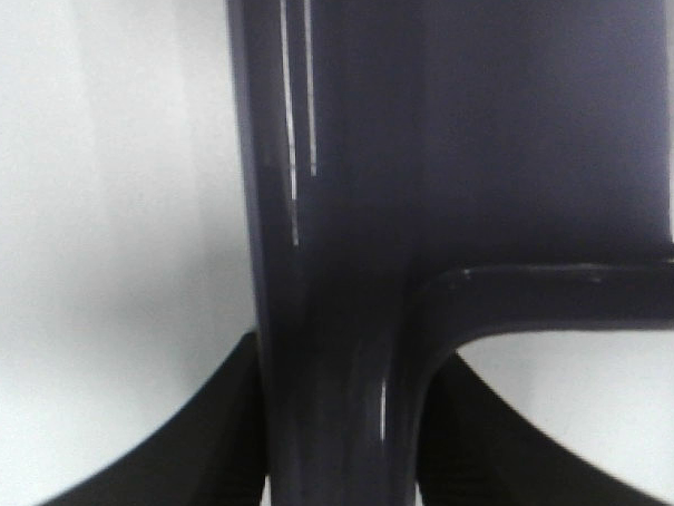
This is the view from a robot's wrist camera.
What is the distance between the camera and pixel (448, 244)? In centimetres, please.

~12.5 centimetres

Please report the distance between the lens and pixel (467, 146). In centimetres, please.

~11.7 centimetres

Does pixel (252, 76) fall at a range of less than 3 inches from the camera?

no

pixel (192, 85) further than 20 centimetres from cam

no

